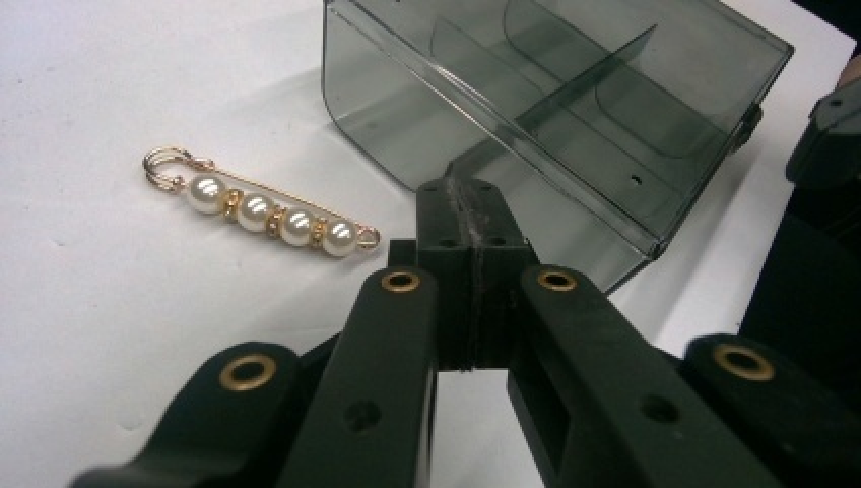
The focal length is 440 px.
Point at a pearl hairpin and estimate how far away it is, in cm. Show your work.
Pixel: (305, 224)
Endpoints: (145, 160), (353, 247)
Apparent size = √((353 - 145)² + (247 - 160)²) = 225 px
True size ≈ 7.1 cm
Distance from the camera = focal length · true size / apparent size = 440 · 7.1 / 225 = 13.9 cm
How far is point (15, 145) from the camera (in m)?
0.13
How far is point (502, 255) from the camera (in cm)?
8.3
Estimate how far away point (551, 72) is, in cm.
23.1
